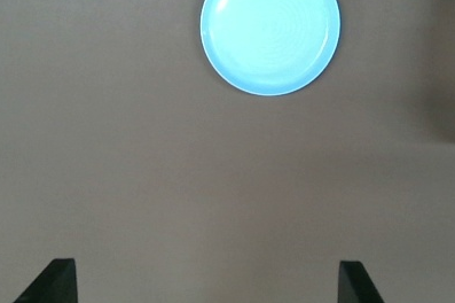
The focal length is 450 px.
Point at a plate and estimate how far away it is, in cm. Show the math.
Position in the image: (271, 17)
Opposite edges: (201, 24), (339, 24)
Size in the image = 339 - 201 = 138 px
Real size ~ 18.5 cm
Depth = focal length * real size / size in the image = 450 * 18.5 / 138 = 60.3 cm
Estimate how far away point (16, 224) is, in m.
0.685
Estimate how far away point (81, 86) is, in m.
0.637
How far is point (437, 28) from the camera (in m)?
0.597
